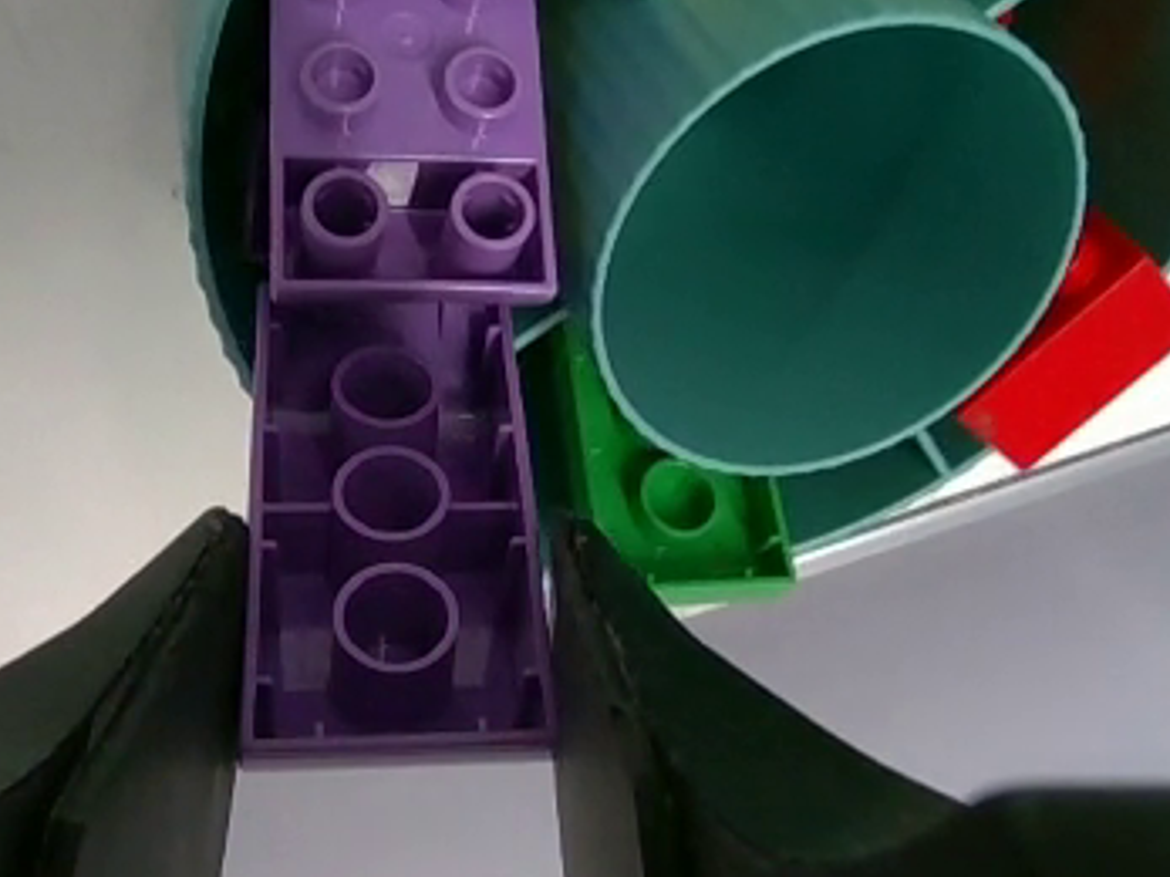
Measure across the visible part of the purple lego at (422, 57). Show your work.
Physical span ≈ 3.1 cm
Edges: (271, 57), (537, 57)
Span in pixels = 537 - 271 = 266 px
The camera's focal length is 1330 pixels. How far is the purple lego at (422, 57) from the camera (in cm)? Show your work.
Distance from the camera = focal length × physical span / span in pixels = 1330 × 3.1 / 266 = 15.5 cm
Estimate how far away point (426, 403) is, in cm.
16.0
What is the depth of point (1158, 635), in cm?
38.5
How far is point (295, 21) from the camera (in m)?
0.153
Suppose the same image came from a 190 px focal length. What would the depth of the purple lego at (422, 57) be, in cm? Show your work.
Distance from the camera = focal length × physical span / span in pixels = 190 × 3.1 / 266 = 2.2 cm
